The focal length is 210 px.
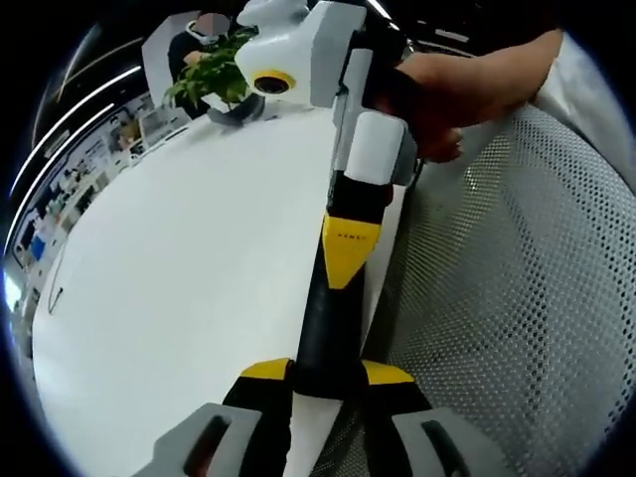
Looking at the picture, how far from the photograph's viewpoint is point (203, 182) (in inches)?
11.40

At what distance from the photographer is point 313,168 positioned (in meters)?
0.277

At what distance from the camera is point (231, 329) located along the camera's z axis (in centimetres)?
14.4

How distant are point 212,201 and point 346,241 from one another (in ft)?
0.777

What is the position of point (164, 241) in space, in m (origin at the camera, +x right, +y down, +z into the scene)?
(-0.213, -0.017, 0.211)

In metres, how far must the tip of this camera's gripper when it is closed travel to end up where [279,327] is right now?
0.039

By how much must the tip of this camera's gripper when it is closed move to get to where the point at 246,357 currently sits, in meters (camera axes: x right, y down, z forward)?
(-0.057, 0.023, 0.007)

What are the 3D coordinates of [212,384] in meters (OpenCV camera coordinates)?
(-0.086, 0.095, 0.116)

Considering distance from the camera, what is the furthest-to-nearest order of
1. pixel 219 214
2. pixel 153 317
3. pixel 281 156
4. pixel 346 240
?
pixel 281 156 → pixel 219 214 → pixel 153 317 → pixel 346 240

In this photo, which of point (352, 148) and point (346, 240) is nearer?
point (352, 148)

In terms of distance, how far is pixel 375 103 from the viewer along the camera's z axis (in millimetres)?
66

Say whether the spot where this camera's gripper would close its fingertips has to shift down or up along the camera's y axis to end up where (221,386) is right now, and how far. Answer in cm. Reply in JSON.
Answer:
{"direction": "down", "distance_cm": 4.4}

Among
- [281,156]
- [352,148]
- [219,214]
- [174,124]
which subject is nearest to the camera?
[352,148]

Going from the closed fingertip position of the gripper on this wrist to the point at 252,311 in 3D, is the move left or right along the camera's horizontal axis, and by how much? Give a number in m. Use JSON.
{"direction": "left", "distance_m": 0.057}

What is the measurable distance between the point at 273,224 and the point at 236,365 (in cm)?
14.0

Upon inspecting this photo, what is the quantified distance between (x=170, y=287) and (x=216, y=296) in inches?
2.54

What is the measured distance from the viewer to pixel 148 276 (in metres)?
0.179

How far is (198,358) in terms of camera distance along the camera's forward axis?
128 mm

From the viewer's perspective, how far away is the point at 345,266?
0.107 m

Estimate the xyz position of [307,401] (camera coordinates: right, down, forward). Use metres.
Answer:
(-0.014, 0.095, 0.111)

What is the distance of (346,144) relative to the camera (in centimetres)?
7.3

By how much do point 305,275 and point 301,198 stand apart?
0.105m

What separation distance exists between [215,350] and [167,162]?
0.550m

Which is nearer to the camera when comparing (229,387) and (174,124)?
(229,387)

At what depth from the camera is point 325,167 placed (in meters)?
0.277

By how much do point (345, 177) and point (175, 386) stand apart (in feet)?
0.632

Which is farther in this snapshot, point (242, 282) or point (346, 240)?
point (242, 282)
